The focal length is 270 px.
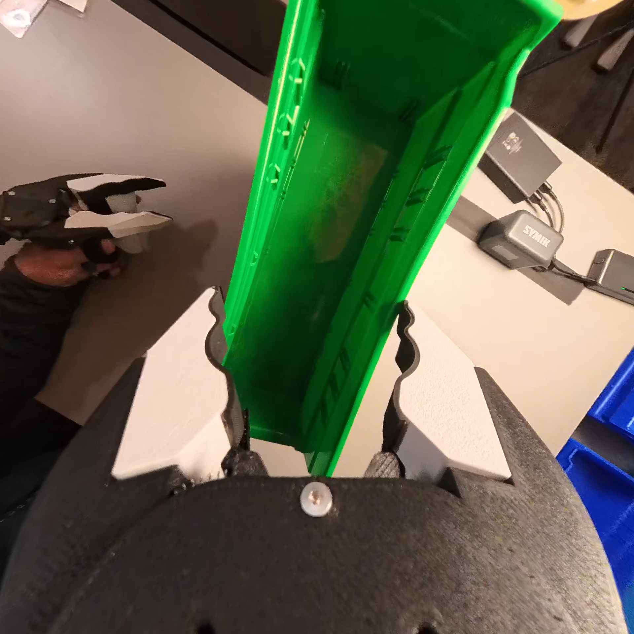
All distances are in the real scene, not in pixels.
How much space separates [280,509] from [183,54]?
558 millimetres

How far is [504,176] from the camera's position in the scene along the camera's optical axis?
1.249 ft

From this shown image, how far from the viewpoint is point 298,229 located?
8.52 inches

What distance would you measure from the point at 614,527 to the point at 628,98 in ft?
5.993

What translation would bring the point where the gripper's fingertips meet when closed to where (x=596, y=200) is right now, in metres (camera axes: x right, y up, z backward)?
(0.425, 0.162, -0.251)

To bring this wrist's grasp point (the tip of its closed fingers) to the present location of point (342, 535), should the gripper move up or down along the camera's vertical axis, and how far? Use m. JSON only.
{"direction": "down", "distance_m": 0.052}

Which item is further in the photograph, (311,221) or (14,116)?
(14,116)

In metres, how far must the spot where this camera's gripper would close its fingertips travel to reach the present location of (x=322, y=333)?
0.095

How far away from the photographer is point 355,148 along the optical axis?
0.203 meters

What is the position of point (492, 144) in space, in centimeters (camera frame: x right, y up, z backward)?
(24.5, 24.0, -37.1)

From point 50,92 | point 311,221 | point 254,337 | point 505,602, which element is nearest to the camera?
point 505,602

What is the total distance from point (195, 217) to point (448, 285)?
39.8 centimetres

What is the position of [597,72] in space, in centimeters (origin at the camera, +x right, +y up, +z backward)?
(128.0, 111.8, -121.4)

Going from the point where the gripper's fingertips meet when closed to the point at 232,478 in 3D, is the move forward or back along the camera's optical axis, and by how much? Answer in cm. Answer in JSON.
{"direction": "back", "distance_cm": 10.0}

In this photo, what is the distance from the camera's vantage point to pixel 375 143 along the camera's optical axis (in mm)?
203

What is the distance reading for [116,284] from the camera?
1.320ft

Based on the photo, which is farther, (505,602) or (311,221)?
(311,221)

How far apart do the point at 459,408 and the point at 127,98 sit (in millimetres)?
556

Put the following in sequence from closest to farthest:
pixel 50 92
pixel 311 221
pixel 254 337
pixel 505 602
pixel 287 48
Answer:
pixel 505 602 < pixel 287 48 < pixel 311 221 < pixel 254 337 < pixel 50 92

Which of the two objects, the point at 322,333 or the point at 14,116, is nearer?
the point at 322,333

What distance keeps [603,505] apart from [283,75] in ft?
2.711

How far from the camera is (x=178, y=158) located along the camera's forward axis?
39.0 cm

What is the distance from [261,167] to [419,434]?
0.151m

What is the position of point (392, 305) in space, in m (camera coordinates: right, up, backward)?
(0.041, 0.006, -0.143)

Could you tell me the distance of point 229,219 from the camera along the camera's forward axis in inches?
15.69

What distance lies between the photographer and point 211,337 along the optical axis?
0.097m

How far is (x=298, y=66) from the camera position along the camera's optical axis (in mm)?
130
